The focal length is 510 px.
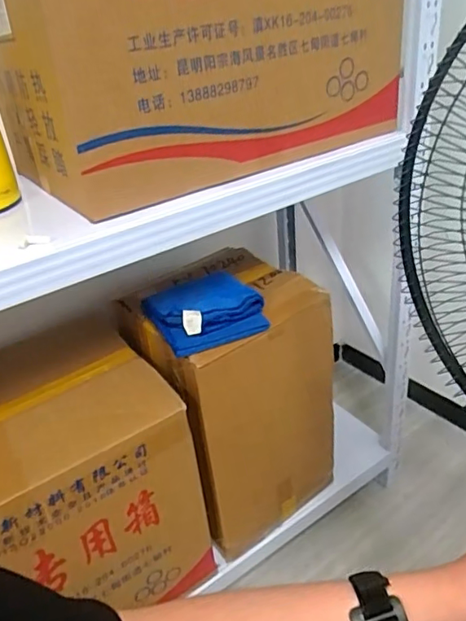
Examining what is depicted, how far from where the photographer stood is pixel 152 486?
2.831 ft

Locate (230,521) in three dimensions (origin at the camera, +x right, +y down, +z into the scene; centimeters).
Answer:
(-0.5, 40.8, 101.6)

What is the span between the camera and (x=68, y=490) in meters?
0.751

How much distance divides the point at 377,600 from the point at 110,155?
0.535 meters

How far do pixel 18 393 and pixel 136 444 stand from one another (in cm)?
27.0

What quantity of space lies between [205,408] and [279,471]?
315 millimetres

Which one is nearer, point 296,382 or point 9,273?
point 9,273

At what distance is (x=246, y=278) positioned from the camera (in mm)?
1017

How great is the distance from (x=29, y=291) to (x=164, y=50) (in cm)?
33.4

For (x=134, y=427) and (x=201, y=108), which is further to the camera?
(x=134, y=427)

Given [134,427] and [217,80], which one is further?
[134,427]

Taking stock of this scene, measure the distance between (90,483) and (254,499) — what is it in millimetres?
398

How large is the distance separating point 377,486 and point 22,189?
1.123m

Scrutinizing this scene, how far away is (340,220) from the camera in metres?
1.412

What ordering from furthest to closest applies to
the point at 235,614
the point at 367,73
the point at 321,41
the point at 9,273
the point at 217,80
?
the point at 367,73
the point at 321,41
the point at 217,80
the point at 9,273
the point at 235,614

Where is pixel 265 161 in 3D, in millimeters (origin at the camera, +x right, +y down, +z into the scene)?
(49, -229, 772)

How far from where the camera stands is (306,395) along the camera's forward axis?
1057mm

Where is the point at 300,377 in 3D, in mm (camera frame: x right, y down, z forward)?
(132, 131, 1024)

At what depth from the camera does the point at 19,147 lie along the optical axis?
822 millimetres

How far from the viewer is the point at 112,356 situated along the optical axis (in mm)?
973

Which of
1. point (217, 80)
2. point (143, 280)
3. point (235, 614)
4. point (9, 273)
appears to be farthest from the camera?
point (143, 280)

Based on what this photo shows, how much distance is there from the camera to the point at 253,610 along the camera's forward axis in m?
0.360

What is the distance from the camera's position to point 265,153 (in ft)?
2.518
